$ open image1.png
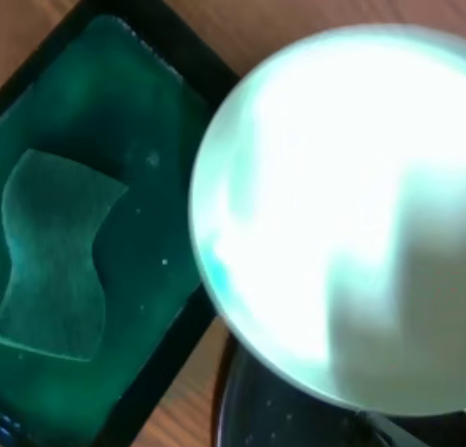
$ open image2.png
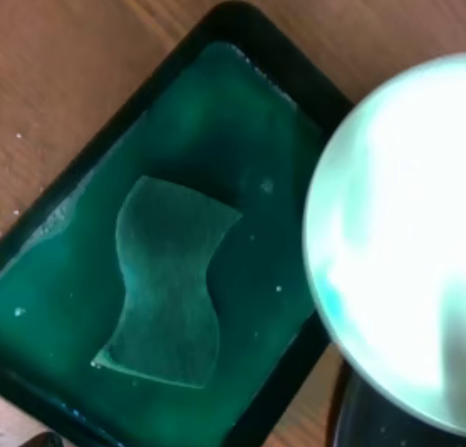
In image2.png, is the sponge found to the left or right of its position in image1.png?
right
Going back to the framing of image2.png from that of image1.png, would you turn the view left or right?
left
